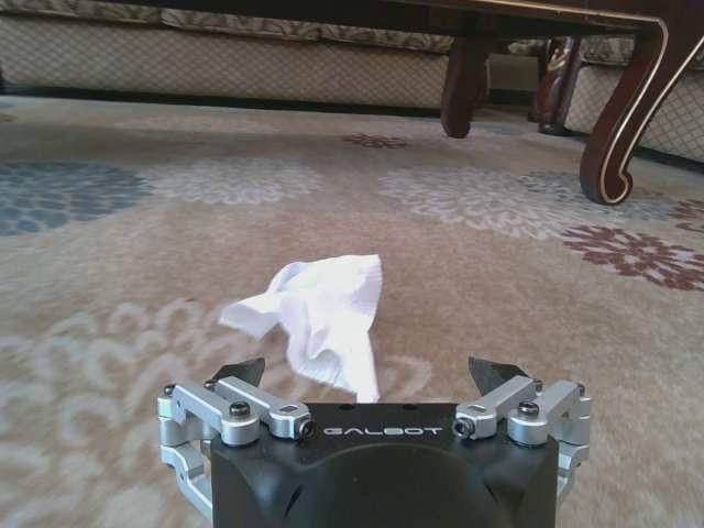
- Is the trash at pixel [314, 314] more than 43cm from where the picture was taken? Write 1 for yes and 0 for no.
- 0
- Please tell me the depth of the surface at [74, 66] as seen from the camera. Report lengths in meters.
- Approximately 1.486m.
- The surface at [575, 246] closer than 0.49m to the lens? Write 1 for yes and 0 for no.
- 0
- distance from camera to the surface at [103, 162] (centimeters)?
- 83.7cm or so.
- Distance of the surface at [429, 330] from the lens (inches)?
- 15.6in.
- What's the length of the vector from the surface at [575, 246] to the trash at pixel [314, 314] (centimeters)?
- They're about 45.0cm apart.
